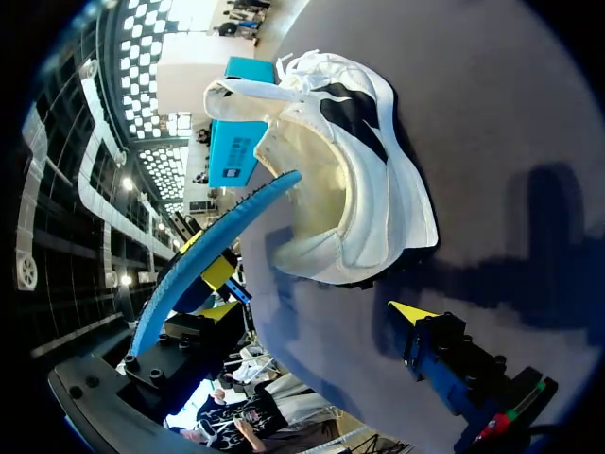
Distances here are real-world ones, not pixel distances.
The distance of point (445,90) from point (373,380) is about 345 mm.
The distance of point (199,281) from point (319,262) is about 167 mm.
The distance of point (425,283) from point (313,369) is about 333 mm.
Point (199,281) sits 200 mm from the camera.
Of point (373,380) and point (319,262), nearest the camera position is point (319,262).
